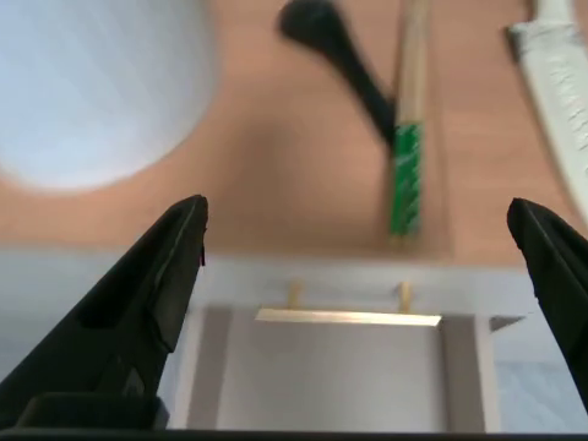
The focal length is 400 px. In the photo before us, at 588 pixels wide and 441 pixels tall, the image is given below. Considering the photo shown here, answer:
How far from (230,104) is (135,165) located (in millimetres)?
77

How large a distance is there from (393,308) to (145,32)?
27.0 centimetres

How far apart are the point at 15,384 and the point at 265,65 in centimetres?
26.6

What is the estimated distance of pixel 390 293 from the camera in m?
0.323

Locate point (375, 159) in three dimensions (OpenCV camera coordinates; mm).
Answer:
(52, -39, 252)

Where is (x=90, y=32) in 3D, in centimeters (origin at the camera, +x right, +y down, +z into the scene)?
(-9.1, -8.5, 18.8)

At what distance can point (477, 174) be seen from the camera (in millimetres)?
236

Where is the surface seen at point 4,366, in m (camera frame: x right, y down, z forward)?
(-0.681, 0.346, 1.009)

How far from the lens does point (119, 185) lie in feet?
0.822

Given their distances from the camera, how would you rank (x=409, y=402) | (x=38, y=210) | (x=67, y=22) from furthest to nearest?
(x=409, y=402)
(x=38, y=210)
(x=67, y=22)

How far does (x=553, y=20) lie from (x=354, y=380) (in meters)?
0.476

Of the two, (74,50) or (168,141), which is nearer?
(74,50)

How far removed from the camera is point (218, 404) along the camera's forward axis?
554 mm

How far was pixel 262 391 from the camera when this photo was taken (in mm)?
565

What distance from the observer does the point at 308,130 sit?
266mm

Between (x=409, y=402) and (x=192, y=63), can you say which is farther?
(x=409, y=402)

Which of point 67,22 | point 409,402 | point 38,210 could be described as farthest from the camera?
point 409,402

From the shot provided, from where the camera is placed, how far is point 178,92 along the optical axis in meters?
0.254

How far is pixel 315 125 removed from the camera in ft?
0.881

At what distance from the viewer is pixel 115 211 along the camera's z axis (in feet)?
0.806

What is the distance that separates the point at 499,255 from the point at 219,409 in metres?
0.471

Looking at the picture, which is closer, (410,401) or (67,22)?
(67,22)

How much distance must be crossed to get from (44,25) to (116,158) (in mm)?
80
